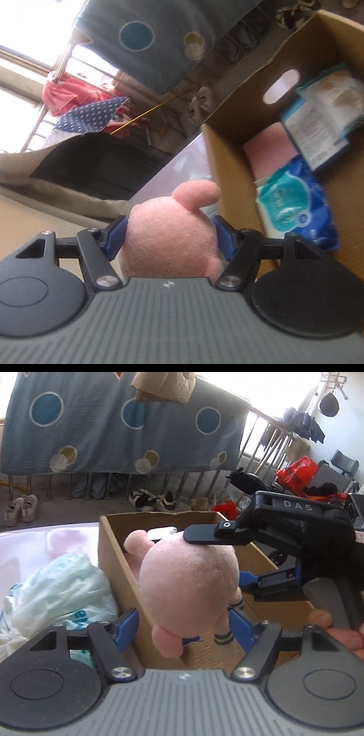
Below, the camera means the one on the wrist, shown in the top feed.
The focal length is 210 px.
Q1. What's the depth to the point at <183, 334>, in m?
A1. Looking through the camera, the point at <183, 334> is about 0.040 meters away.

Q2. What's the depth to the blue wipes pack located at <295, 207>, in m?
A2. Looking through the camera, the blue wipes pack located at <295, 207> is about 0.241 meters away.

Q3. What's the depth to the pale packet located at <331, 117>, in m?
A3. Looking through the camera, the pale packet located at <331, 117> is about 0.221 meters away.

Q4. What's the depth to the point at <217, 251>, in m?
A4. Looking through the camera, the point at <217, 251> is about 0.111 meters away.

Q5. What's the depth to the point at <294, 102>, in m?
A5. Looking through the camera, the point at <294, 102> is about 0.303 meters away.

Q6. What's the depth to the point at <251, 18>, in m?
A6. Looking through the camera, the point at <251, 18> is about 0.983 meters away.

